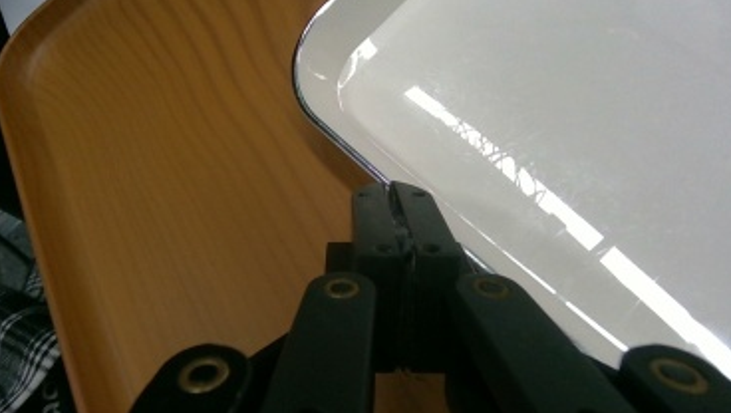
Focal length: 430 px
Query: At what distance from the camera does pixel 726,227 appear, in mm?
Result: 100 millimetres.
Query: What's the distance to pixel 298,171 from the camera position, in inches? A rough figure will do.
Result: 6 inches.
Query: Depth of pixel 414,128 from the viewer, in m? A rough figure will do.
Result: 0.13 metres.
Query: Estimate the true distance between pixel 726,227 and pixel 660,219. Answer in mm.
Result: 12 millimetres.
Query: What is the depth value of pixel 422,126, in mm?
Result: 132 millimetres.
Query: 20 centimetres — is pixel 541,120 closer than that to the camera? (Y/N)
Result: Y.
